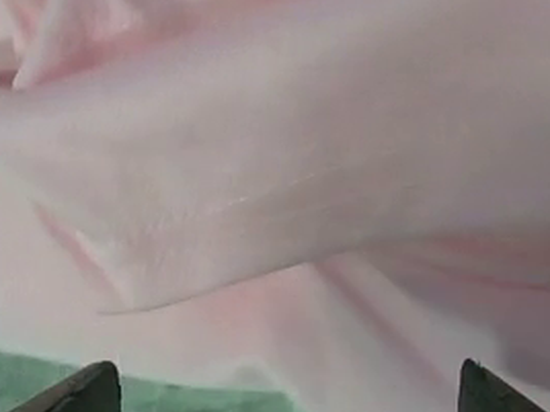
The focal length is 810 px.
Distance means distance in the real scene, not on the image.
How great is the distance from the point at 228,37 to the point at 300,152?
27 millimetres

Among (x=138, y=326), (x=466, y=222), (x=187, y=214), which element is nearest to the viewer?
(x=466, y=222)

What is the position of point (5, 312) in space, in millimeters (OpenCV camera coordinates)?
(-80, 32, 242)

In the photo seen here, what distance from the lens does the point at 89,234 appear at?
0.654ft

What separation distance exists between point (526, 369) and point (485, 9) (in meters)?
0.082

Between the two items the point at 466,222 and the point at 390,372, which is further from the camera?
the point at 390,372

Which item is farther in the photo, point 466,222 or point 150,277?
point 150,277

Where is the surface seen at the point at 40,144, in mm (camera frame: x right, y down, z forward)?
(-55, -14, 193)

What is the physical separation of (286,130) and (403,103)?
0.025m

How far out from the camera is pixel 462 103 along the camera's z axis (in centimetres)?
15.7

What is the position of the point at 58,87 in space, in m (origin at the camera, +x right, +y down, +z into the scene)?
(-0.049, -0.026, 0.188)

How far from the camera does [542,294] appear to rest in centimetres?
17.1

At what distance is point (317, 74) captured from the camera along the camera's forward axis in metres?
0.162

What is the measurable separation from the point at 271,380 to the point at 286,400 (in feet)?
0.034

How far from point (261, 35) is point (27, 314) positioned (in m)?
0.122

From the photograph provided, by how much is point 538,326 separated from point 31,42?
0.138 metres

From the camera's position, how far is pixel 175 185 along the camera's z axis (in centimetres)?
18.6

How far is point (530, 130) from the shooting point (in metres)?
0.154

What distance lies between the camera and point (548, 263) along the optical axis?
0.544ft

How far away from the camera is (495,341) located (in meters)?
0.180

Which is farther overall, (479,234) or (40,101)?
(40,101)

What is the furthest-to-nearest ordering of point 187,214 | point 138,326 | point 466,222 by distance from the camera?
point 138,326, point 187,214, point 466,222

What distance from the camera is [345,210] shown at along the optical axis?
0.173 meters
